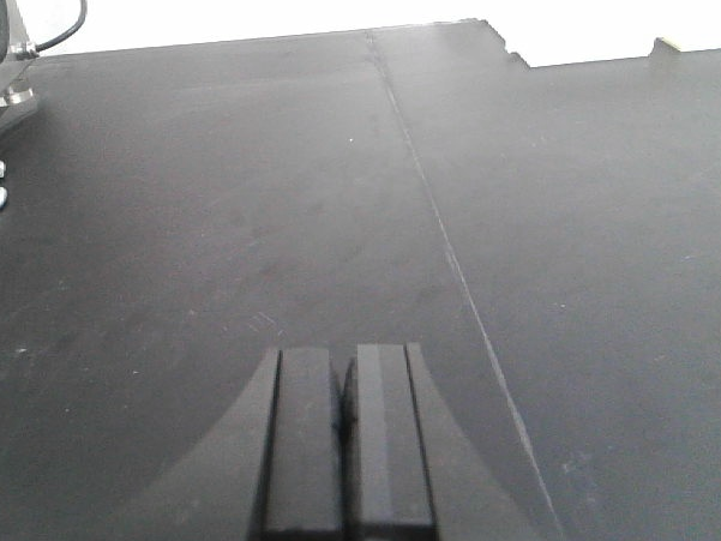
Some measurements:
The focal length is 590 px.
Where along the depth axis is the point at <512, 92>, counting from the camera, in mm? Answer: Roughly 571 mm from the viewpoint.
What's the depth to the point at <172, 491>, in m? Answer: It's 0.075 m away.
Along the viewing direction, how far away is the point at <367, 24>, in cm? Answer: 78.1 cm.
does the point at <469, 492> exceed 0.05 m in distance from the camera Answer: yes
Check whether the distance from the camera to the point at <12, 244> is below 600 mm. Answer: yes
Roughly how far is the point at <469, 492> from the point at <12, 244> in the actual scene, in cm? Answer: Roughly 42.6 cm in a straight line.
